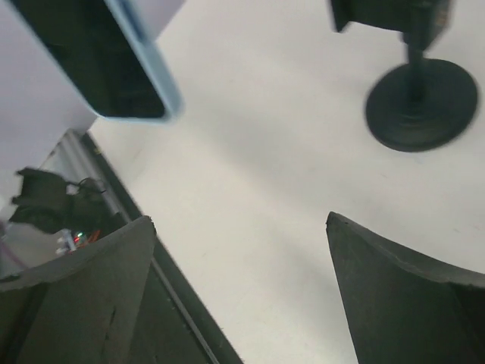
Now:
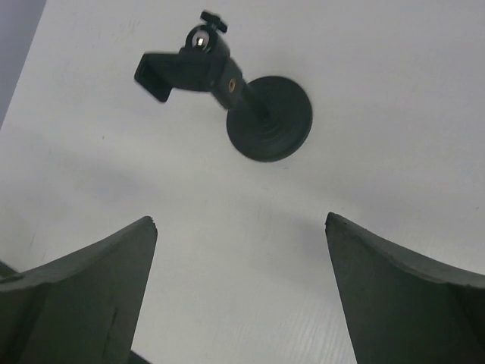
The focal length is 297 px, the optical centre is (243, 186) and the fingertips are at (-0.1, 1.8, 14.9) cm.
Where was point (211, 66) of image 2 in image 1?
out of view
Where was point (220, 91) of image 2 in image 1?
[429, 19]
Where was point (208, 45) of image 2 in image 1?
out of view
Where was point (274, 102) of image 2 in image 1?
[435, 87]
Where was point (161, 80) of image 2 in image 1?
[348, 6]
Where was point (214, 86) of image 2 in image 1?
[426, 10]
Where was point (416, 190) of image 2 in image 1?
out of view
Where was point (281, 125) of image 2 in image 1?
[434, 114]
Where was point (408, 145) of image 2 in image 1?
out of view
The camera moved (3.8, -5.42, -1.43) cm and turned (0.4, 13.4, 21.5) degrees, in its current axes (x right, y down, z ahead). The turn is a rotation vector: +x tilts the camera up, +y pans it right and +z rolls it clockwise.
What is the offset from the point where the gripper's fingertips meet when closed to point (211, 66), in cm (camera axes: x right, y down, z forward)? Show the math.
Match in image 1: out of view, so can't triangulate
Estimated depth ≈ 19.0 cm
Right of the camera = (x - centre x) * depth / focal length = (211 - 243) * 19.0 / 297 = -2.0 cm
Down from the camera = (y - centre y) * depth / focal length = (66 - 186) * 19.0 / 297 = -7.7 cm
Offset = (right, down, depth) - fingertips = (-2.0, -7.7, 19.0) - (-0.1, 1.8, 14.9) = (-1.9, -9.5, 4.1) cm
Would closing now pinch that exact spot? no
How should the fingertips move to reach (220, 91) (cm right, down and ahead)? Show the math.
Match in image 1: (429, 19)
Lens distortion: small
With the camera's turn undone = (429, 19) rotated by (-0.4, -13.4, -21.5) degrees = (280, -4)
Disparity in y = -4 - 91 = -95 px
Pixels from centre = -4 - 186 = -190 px
Depth = (focal length * move down - pixels from centre * move ahead) / disparity = (297 * (-5.42) - (-190) * (-1.43)) / (-95) = (-1609.74 - 271.7) / (-95) = -1881.44 / (-95) = 19.8 cm
Right of the camera = (x - centre x) * depth / focal length = (220 - 243) * 19.8 / 297 = -1.5 cm
Down from the camera = (y - centre y) * depth / focal length = (91 - 186) * 19.8 / 297 = -6.3 cm
Offset = (right, down, depth) - fingertips = (-1.5, -6.3, 19.8) - (-0.1, 1.8, 14.9) = (-1.4, -8.1, 4.9) cm
Would closing now pinch that exact spot? no
